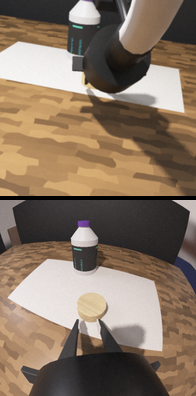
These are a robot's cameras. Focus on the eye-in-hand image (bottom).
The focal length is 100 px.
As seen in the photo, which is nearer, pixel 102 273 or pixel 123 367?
pixel 123 367

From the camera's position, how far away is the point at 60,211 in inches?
15.28

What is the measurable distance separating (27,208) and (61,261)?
0.66 m

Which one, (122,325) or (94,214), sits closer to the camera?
(122,325)

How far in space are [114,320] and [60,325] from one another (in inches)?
4.13

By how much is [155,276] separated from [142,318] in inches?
8.10

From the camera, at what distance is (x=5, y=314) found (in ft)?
0.50

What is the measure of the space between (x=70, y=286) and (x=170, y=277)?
399 millimetres

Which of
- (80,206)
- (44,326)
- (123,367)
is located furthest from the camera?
(80,206)

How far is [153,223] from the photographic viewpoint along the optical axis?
0.36 m

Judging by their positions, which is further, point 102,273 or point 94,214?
point 94,214

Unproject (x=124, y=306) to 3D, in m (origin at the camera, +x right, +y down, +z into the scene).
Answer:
(0.061, 0.018, 0.210)

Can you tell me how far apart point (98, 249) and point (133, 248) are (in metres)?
0.27

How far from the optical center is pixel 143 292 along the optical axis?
0.24m

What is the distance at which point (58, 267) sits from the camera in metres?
0.28

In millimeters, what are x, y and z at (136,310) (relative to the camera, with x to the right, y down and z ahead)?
(87, 29, 204)

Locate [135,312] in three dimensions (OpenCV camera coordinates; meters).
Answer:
(0.085, 0.032, 0.202)

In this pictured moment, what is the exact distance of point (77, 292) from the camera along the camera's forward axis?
0.22 meters

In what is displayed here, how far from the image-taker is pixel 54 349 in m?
0.13

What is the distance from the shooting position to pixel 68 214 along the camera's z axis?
410 mm

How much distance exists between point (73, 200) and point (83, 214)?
117mm

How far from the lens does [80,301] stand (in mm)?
174

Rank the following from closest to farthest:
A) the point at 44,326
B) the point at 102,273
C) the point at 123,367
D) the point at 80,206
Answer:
1. the point at 123,367
2. the point at 44,326
3. the point at 102,273
4. the point at 80,206
